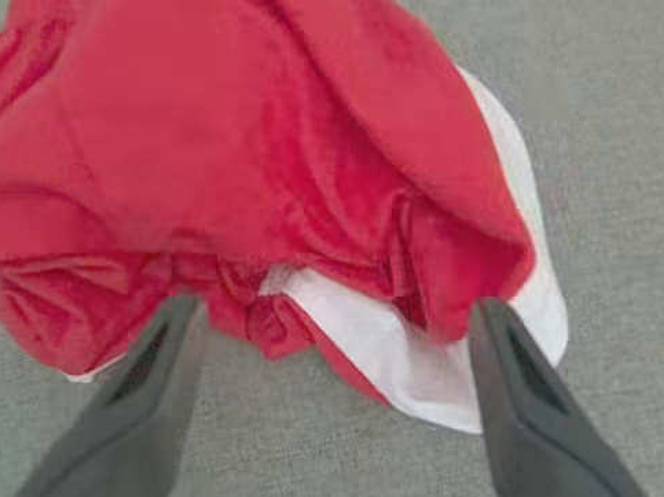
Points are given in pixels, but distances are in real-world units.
The Euclidean distance from point (648, 144) to point (216, 374) measures 17 cm.
Seen from the camera, point (569, 135) lies at a depth of 24 cm.
Point (648, 144) has a depth from the camera of 24 cm.
